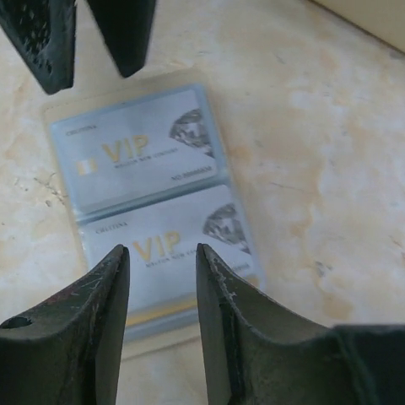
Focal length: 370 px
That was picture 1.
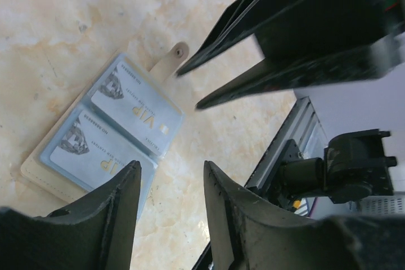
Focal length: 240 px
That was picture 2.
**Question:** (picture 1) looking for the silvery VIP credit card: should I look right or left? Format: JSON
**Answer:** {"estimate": "left"}

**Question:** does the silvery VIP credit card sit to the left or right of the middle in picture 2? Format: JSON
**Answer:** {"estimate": "left"}

